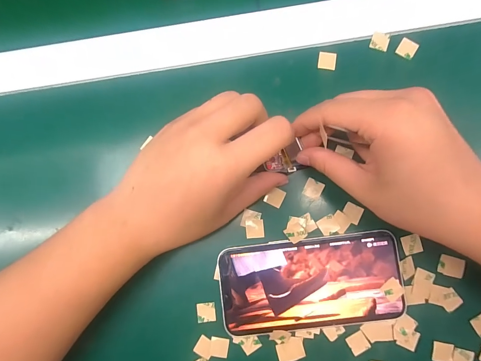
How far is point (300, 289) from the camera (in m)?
0.229
